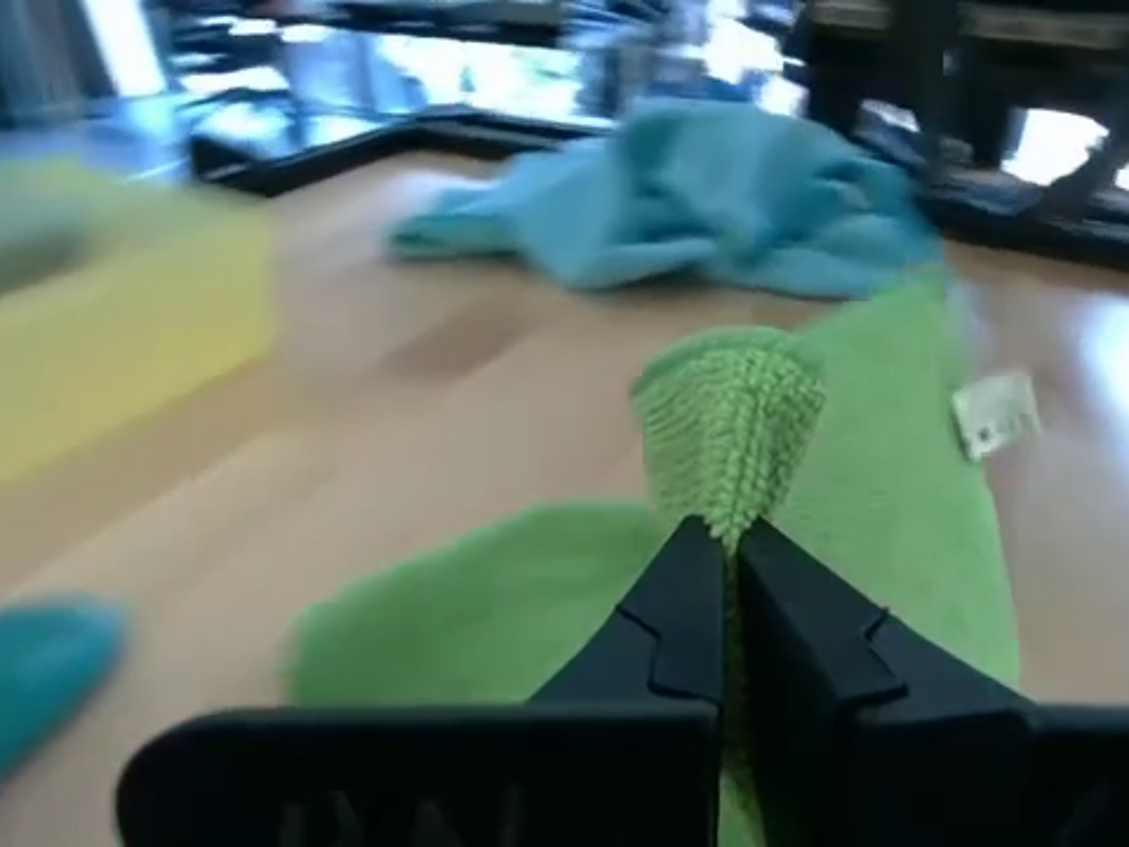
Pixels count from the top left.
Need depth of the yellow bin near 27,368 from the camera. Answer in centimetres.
Depth: 29.1 cm.

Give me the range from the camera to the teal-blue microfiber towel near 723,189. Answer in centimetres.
Approximately 43.5 cm.

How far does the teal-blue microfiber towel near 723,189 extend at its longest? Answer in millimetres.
Somewhere around 290 mm.

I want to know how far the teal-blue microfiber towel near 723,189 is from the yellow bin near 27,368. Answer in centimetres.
Estimated: 33.8 cm.

